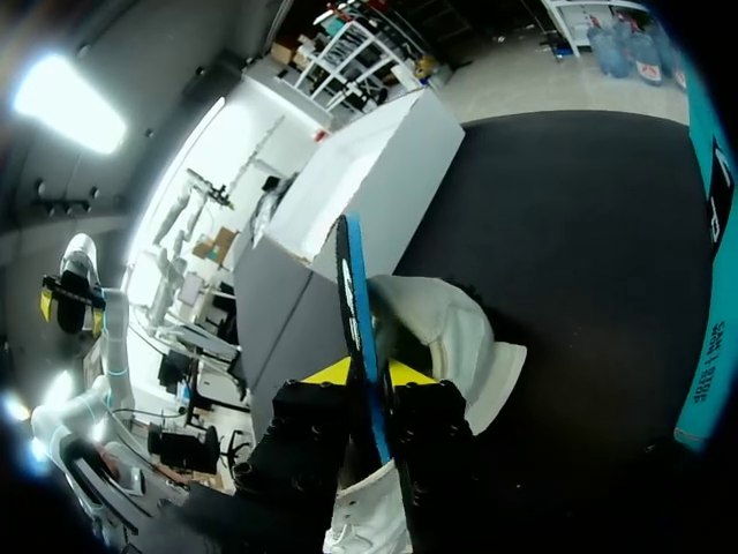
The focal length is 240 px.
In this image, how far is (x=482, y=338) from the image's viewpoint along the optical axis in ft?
0.405

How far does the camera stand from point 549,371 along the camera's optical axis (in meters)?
0.128

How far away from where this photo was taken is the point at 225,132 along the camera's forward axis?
11.296 ft

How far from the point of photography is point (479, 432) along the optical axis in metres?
0.138

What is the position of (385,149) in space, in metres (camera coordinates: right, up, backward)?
(0.016, 0.137, -0.250)

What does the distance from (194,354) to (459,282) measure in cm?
230.4

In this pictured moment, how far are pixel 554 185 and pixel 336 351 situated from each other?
12.80 inches

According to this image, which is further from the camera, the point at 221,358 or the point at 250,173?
the point at 250,173

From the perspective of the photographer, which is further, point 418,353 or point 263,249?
point 263,249

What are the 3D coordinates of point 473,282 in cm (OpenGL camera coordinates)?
(9.4, -0.9, -21.2)

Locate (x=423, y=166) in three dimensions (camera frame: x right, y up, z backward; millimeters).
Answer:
(67, 134, -285)

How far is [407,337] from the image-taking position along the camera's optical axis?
110mm

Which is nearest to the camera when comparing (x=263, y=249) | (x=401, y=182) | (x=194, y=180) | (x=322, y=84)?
(x=401, y=182)

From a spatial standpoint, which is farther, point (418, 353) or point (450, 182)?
point (450, 182)

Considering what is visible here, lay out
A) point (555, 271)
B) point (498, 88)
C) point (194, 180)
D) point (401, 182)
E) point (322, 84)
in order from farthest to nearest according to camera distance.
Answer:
point (322, 84)
point (498, 88)
point (194, 180)
point (401, 182)
point (555, 271)

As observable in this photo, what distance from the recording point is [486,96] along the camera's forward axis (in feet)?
5.368

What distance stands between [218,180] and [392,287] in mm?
4853

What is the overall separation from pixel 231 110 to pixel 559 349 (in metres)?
5.305

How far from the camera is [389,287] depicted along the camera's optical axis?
0.113 m

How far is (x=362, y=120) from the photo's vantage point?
1.354 ft

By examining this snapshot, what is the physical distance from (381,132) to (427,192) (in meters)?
0.224

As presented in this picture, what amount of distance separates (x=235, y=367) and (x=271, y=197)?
1.325 m

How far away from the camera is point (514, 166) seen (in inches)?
8.79
